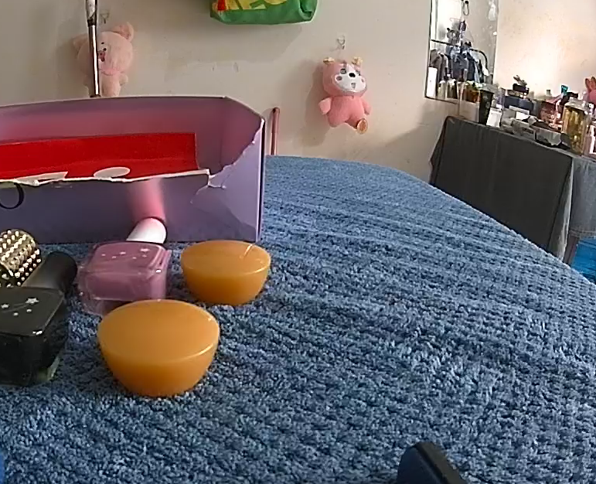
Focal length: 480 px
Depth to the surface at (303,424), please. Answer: 127 mm
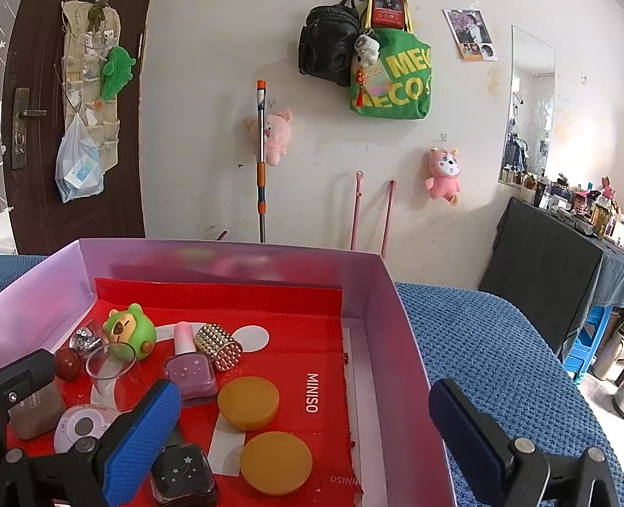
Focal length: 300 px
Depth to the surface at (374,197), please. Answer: 1312 mm
